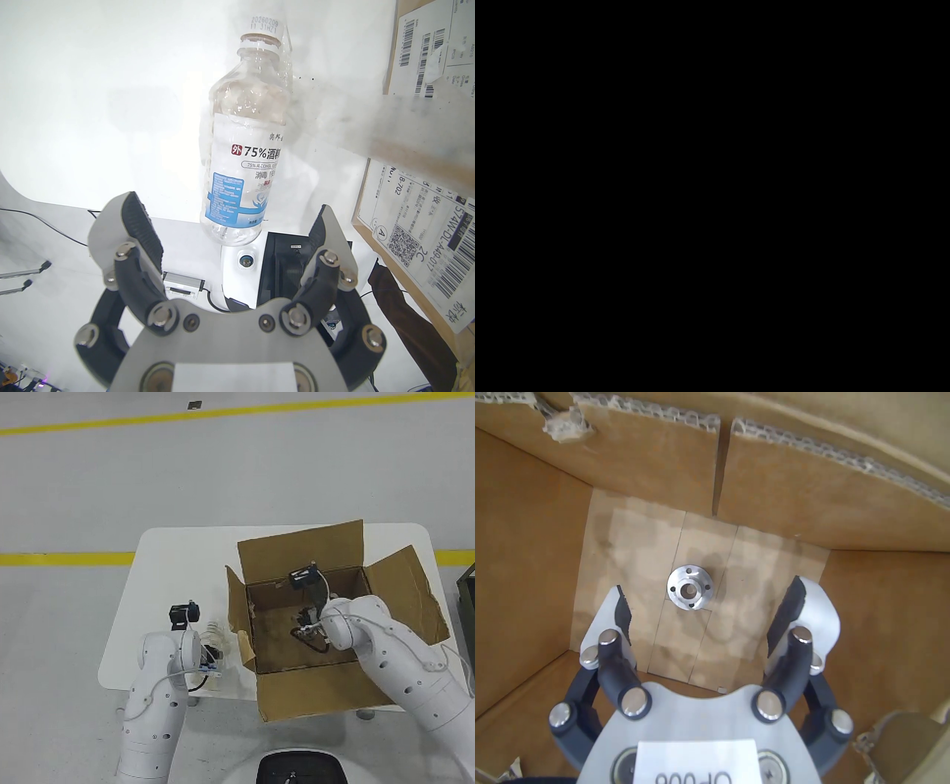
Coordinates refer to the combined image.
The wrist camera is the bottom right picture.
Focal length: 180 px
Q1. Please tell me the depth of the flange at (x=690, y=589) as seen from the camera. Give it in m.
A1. 0.219 m

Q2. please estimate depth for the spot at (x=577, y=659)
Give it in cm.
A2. 23.4 cm

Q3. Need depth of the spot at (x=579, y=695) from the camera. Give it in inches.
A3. 2.9 in

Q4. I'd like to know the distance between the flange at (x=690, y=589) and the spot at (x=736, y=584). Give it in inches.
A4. 2.2 in

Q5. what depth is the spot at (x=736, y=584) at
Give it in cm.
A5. 21.8 cm

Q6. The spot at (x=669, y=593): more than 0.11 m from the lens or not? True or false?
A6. True

